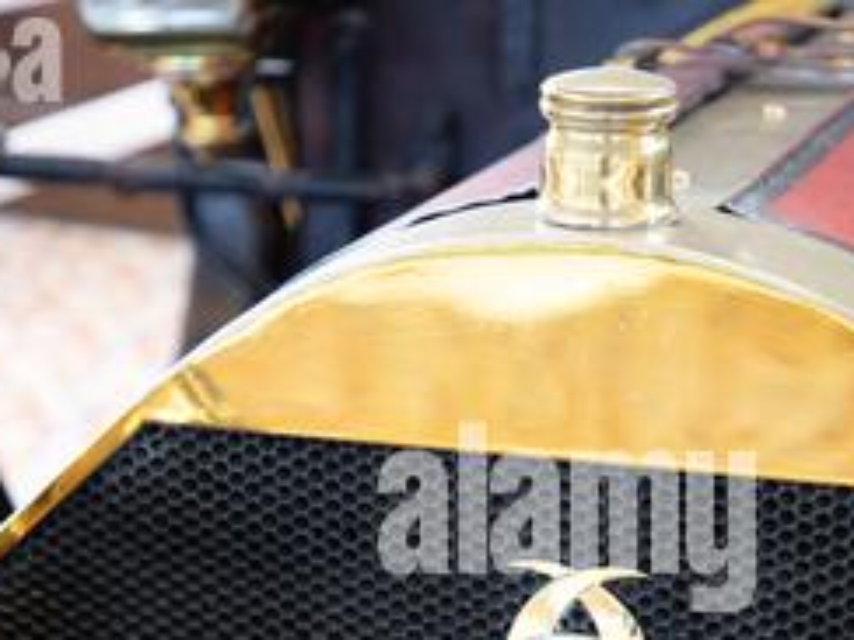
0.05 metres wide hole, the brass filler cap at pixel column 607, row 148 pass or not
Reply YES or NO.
NO
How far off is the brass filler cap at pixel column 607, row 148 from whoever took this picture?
1.7 metres, roughly.
